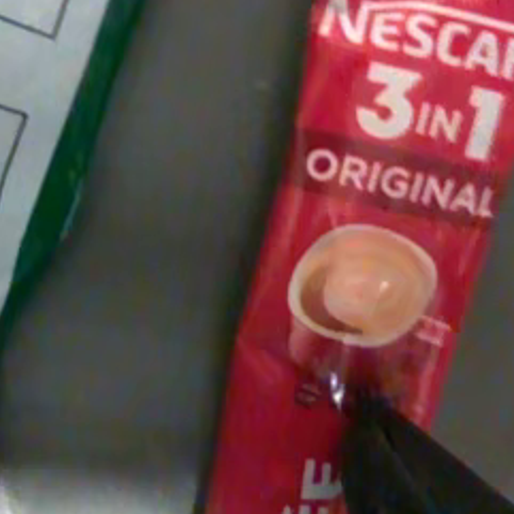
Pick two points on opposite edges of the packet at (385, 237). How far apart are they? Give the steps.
Real size ~ 2.6 cm
Edges: (274, 207), (480, 264)
Apparent size = sqrt((480 - 274)**2 + (264 - 207)**2) = 214 px
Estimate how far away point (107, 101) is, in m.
0.082
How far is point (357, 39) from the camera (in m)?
0.074
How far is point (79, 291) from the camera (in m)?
0.088
